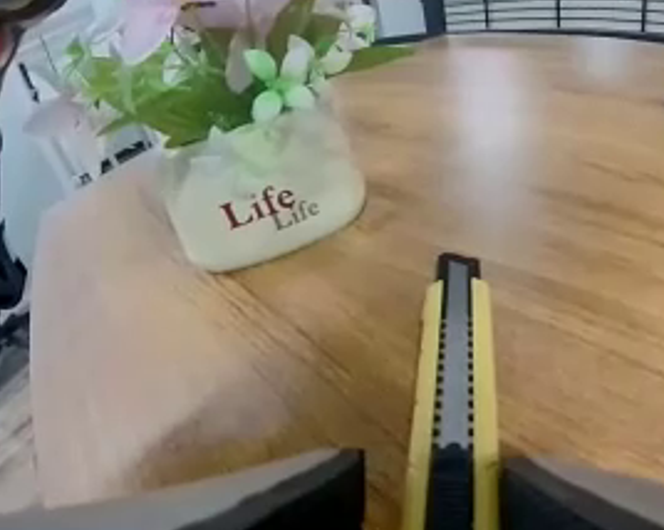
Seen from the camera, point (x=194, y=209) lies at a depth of 20.9 centimetres.
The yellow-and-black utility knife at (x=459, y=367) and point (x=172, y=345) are 15.3 centimetres apart.
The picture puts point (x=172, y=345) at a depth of 19.9 centimetres.
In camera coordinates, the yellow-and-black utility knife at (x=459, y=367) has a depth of 11.5 centimetres.
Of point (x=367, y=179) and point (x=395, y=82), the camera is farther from point (x=395, y=82).
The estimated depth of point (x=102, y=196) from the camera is 48.9 centimetres.
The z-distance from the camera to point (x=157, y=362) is 19.2 centimetres.
